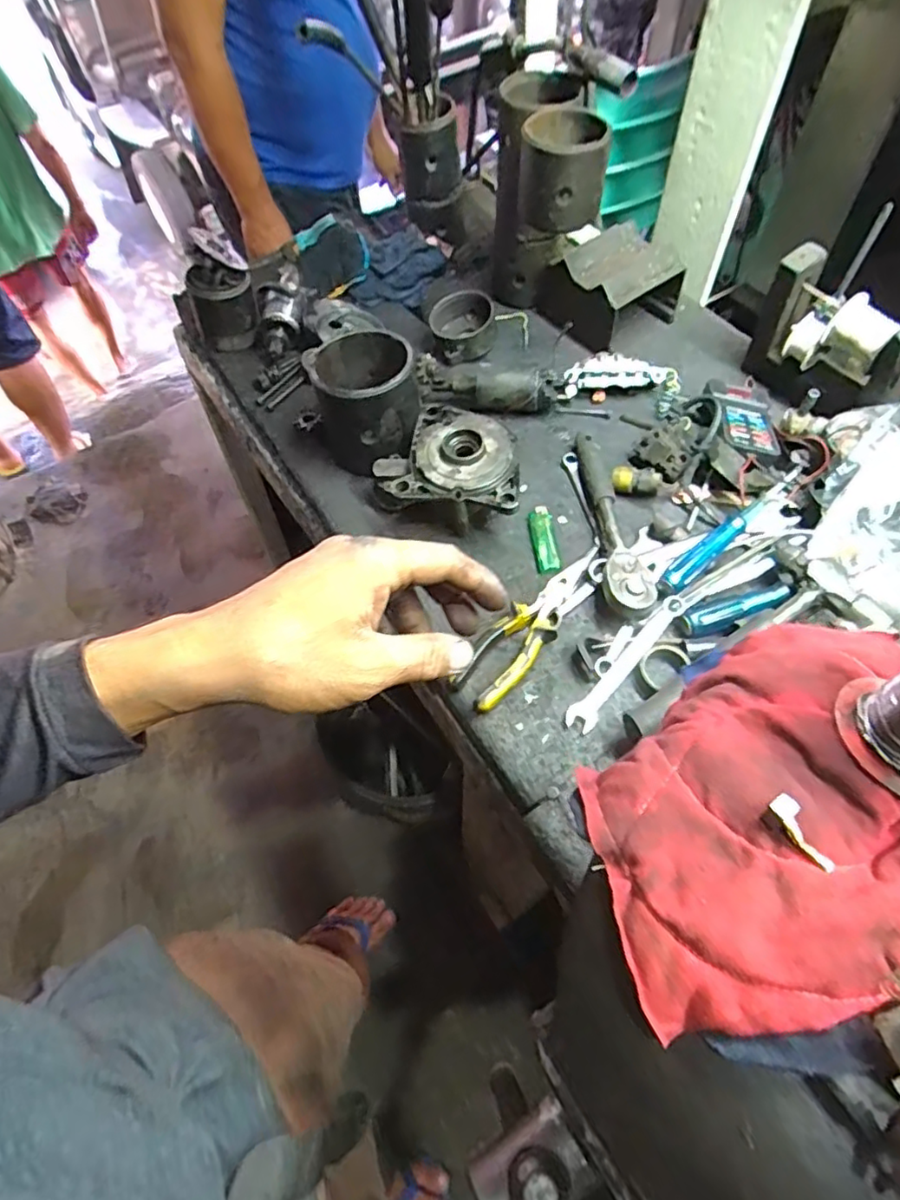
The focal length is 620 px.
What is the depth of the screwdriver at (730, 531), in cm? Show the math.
Edges: (661, 590), (800, 473)
Actual size parallel to the image plane ≈ 17.5 cm
Apparent size = sqrt((800 - 661)^2 + (590 - 473)^2) = 182 px
Depth = focal length * actual size / apparent size = 620 * 17.5 / 182 = 59.6 cm
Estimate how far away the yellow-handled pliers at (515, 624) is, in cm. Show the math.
Edges: (601, 558), (475, 703)
Actual size parallel to the image plane ≈ 17.9 cm
Apparent size = sqrt((601 - 475)^2 + (703 - 558)^2) = 192 px
Depth = focal length * actual size / apparent size = 620 * 17.9 / 192 = 57.8 cm
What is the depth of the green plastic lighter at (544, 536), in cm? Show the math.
Edges: (536, 506), (550, 574)
Actual size parallel to the image plane ≈ 7.2 cm
Apparent size = sqrt((550 - 536)^2 + (574 - 506)^2) = 69 px
Depth = focal length * actual size / apparent size = 620 * 7.2 / 69 = 64.7 cm
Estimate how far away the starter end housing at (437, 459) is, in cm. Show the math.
Edges: (373, 465), (518, 464)
Actual size parallel to the image plane ≈ 15.0 cm
Apparent size = sqrt((518 - 373)^2 + (465 - 464)^2) = 145 px
Depth = focal length * actual size / apparent size = 620 * 15.0 / 145 = 64.1 cm
